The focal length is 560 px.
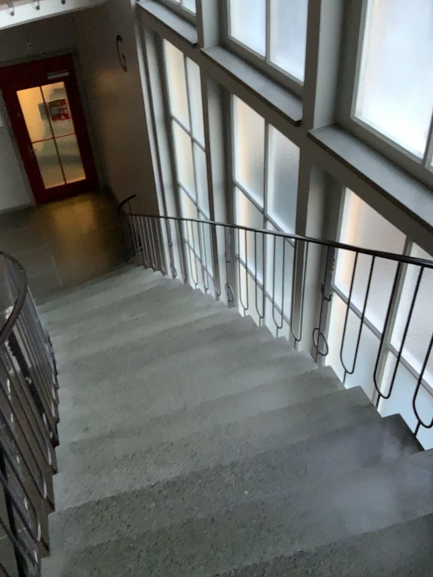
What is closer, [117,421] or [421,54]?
[421,54]

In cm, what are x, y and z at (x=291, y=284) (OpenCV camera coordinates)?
(49, -3, 371)

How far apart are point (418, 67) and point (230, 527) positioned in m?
2.17

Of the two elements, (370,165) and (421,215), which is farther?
(370,165)

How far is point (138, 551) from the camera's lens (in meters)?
2.02

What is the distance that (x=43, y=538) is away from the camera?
6.77ft

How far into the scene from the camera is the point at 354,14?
2913mm

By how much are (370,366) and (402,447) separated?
56 centimetres

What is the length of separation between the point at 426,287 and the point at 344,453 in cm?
85

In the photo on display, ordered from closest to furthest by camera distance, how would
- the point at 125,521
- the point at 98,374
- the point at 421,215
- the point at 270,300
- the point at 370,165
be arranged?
the point at 125,521 → the point at 421,215 → the point at 370,165 → the point at 98,374 → the point at 270,300

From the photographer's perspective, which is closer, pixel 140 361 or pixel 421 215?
pixel 421 215

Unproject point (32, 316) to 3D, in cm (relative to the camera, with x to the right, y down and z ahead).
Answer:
(-103, 15, 313)

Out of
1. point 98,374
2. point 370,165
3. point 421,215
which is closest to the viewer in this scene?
point 421,215

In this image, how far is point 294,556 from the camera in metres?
1.81

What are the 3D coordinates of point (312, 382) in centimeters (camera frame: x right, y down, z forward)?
(56, 55, 329)

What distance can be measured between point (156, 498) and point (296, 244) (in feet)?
6.16

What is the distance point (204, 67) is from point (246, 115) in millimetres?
545

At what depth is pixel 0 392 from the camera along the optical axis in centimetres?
199

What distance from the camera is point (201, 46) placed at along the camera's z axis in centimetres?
461

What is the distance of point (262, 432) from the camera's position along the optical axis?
2.76 m

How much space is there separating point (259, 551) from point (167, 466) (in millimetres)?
751

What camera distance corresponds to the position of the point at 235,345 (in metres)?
4.10

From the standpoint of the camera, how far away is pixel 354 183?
3090 millimetres
